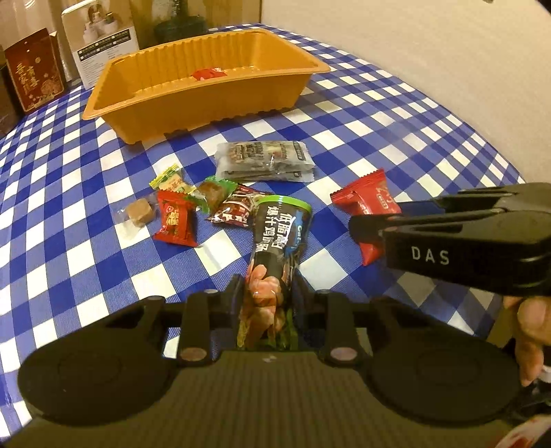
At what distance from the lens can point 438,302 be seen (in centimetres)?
16.0

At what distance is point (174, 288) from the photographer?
168mm

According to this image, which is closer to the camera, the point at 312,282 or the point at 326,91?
the point at 312,282

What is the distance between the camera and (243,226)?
0.648 ft

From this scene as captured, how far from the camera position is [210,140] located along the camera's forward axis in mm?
261

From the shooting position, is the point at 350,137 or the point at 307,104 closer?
the point at 350,137

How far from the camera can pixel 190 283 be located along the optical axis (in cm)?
17.1

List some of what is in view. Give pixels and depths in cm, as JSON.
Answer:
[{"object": "orange tray", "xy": [165, 114], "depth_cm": 23.7}, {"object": "counter", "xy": [430, 114], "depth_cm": 33.8}]

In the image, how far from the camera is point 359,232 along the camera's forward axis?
17.1 cm

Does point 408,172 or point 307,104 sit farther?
point 307,104

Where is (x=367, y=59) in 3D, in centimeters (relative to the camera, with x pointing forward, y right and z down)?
(44.8, 21.3, -34.3)

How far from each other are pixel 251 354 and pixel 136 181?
22.1 centimetres

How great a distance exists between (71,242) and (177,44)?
0.328 meters

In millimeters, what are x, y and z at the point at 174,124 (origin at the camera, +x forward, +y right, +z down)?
(258, -104, -103)

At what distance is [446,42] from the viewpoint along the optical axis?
0.940 feet

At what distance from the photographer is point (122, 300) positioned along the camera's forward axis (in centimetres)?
15.7

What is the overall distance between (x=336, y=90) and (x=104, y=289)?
1.269 feet

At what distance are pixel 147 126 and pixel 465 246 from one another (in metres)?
0.286
